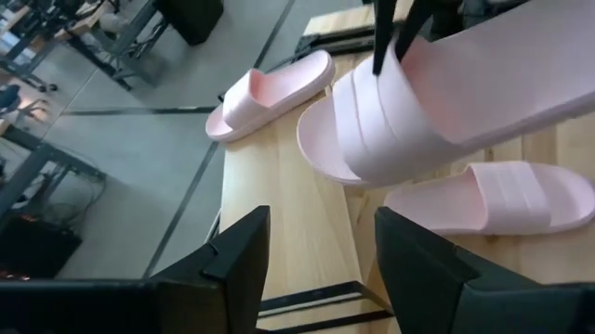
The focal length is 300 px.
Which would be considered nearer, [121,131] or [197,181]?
[197,181]

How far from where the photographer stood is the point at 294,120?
0.498 metres

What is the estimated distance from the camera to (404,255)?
0.079 meters

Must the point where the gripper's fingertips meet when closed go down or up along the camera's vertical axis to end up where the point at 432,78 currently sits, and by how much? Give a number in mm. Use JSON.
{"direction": "up", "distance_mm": 80}

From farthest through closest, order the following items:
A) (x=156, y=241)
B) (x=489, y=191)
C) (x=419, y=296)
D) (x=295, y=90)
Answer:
(x=156, y=241) → (x=295, y=90) → (x=489, y=191) → (x=419, y=296)

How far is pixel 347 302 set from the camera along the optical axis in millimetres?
316

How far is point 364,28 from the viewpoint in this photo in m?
0.760

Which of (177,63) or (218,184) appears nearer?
(218,184)

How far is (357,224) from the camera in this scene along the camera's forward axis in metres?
0.516

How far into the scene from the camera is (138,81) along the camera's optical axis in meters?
3.650

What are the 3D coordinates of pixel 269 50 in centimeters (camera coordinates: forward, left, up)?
(268.0, 27.0, 106.2)

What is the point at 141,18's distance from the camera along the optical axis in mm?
3267

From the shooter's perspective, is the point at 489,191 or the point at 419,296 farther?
the point at 489,191

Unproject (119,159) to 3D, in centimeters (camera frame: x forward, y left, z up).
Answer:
(285.6, 171.9, 9.8)

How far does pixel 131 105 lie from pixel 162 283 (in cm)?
390.2

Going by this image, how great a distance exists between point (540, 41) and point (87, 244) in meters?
2.934

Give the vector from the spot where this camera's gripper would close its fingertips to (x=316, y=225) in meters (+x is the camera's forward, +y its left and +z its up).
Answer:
(0.270, -0.011, -0.052)

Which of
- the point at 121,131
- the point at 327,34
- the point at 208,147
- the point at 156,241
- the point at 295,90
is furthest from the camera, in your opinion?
the point at 121,131

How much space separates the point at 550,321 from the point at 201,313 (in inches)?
2.00

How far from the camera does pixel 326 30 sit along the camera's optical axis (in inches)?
32.64

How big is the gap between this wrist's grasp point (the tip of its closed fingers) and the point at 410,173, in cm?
13.2

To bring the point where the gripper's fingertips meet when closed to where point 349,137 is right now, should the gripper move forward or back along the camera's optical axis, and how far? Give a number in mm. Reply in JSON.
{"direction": "forward", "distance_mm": 112}

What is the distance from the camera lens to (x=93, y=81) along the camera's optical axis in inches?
171.69

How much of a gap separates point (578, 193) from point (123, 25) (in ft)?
12.913

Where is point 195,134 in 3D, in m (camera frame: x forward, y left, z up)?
(2.490, 0.859, 0.285)

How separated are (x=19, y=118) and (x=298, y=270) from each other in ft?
17.353

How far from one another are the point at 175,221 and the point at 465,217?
6.521ft
